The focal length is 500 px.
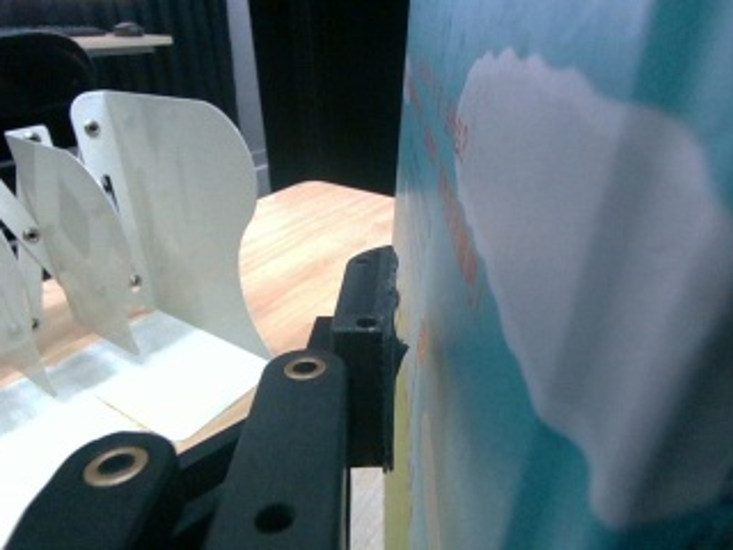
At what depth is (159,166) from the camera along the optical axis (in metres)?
0.336

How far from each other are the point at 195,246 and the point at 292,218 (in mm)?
241

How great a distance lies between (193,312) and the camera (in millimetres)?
386

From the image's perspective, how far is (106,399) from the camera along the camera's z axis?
1.064ft

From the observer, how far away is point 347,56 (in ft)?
4.300

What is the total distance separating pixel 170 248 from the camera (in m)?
0.367

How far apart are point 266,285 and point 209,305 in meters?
0.085

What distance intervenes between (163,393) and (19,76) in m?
1.039

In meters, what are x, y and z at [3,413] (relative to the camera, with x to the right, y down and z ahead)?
(-0.222, 0.085, 0.316)

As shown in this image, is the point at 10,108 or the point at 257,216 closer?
the point at 257,216

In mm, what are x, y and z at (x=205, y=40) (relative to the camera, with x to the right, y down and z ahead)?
(-679, -991, 2134)

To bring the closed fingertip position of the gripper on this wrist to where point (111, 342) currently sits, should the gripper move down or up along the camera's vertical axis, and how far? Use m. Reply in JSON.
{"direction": "down", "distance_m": 0.038}

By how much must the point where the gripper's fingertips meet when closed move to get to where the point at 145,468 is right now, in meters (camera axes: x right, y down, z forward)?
(-0.043, 0.016, -0.051)

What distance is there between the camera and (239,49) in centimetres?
228.3

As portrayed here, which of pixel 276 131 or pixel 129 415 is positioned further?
pixel 276 131

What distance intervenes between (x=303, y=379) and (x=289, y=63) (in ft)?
4.771

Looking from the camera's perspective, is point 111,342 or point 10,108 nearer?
point 111,342

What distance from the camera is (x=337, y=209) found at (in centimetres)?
60.5

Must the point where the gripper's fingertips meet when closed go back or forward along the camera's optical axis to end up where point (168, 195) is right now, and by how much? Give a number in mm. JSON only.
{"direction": "forward", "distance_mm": 231}

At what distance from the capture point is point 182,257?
1.196ft

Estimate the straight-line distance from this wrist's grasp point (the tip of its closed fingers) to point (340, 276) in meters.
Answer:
0.350

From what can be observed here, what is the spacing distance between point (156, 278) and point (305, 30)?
112.1cm

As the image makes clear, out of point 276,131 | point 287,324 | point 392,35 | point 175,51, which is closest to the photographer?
point 287,324

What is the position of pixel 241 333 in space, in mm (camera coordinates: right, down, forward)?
(-89, 42, 361)

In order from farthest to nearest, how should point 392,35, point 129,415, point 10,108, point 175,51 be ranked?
point 175,51 → point 392,35 → point 10,108 → point 129,415

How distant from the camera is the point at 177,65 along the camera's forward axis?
2.058m
